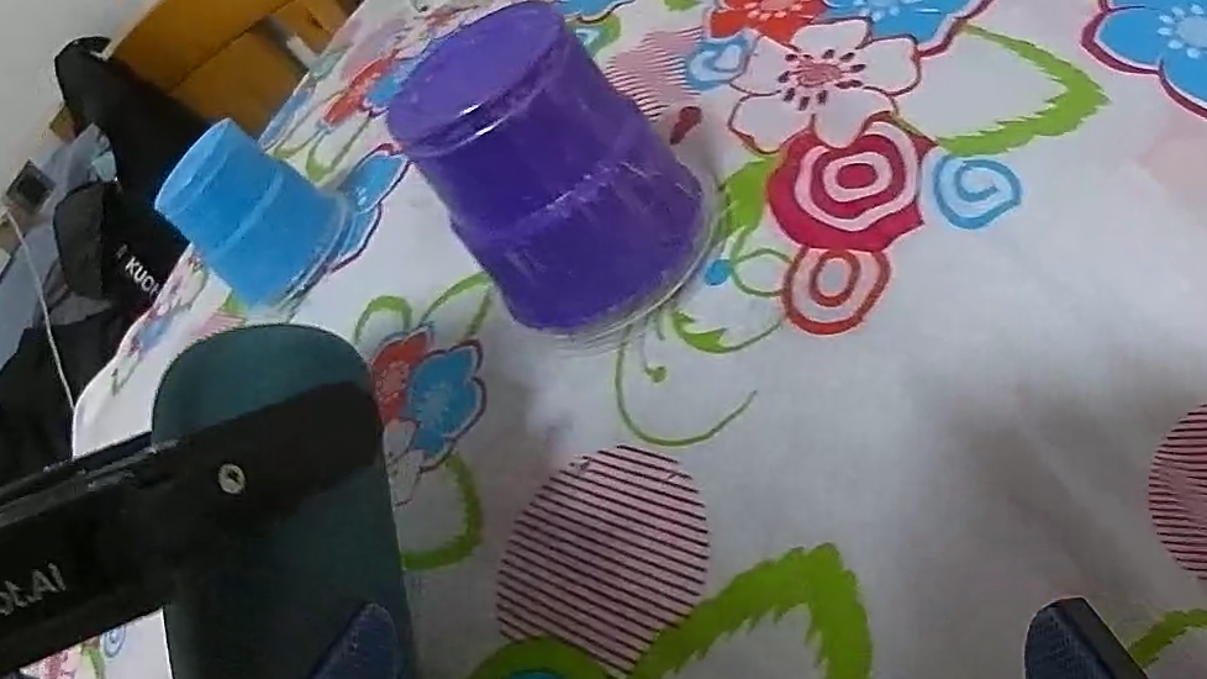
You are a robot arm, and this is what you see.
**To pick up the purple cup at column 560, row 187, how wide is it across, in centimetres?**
5.7cm.

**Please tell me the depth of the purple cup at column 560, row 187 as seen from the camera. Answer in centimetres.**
18.0cm.

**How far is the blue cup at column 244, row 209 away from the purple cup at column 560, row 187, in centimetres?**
19.9cm.

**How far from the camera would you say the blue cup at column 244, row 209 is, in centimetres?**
28.2cm.

